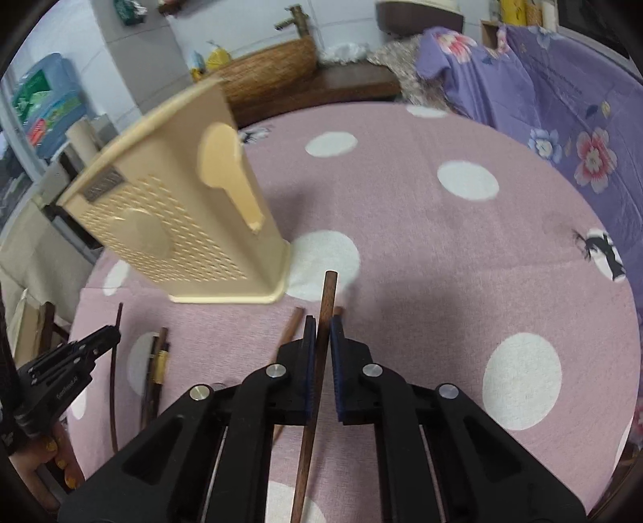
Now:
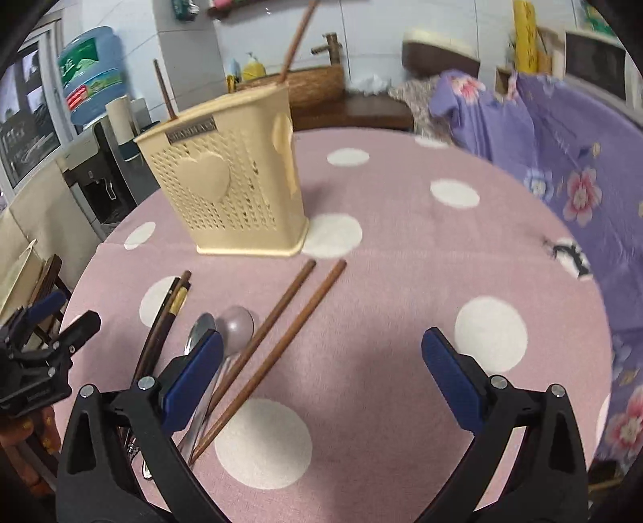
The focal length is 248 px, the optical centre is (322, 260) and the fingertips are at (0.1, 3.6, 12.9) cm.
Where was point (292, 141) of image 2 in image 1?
[243, 153]
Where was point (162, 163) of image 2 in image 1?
[94, 224]
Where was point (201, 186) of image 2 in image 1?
[141, 243]
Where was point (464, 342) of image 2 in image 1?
[493, 399]
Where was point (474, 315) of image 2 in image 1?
[505, 362]
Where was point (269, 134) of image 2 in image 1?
[194, 168]
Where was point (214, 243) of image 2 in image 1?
[185, 292]
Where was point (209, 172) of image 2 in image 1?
[142, 229]
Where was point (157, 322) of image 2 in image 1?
[146, 394]
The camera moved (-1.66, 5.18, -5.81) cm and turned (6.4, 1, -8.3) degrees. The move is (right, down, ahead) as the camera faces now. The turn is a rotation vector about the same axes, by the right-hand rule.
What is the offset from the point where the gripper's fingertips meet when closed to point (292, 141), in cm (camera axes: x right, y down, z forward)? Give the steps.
In image 1: (243, 153)
Lens distortion: significant, but it mostly cancels in the depth
Corrected for the turn = (243, 153) rotated by (-6.4, -1, 8.3) degrees = (255, 174)
Disparity in x = 255 - 292 = -37 px
Pixels from centre = 255 - 322 = -67 px
Depth = (focal length × move right - pixels from centre × move ahead) / disparity = (248 × (-1.66) - (-67) × (-5.81)) / (-37) = (-411.68 - 389.27) / (-37) = -800.95 / (-37) = 21.6 cm
Right of the camera ≈ -2.9 cm
Down from the camera ≈ -11.3 cm
From the fingertips = (right, down, depth) - fingertips = (-2.9, -11.3, 21.6) - (0.1, 3.6, 12.9) = (-3.0, -14.9, 8.7) cm
Would the fingertips close on that exact spot? no
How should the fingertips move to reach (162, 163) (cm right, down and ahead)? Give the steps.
In image 1: (94, 224)
Lens distortion: too large to triangulate
Estimated depth ≈ 17.8 cm
Right of the camera ≈ -14.5 cm
Down from the camera ≈ -8.7 cm
From the fingertips = (right, down, depth) - fingertips = (-14.5, -8.7, 17.8) - (0.1, 3.6, 12.9) = (-14.6, -12.3, 4.9) cm
Would the fingertips close on that exact spot? no
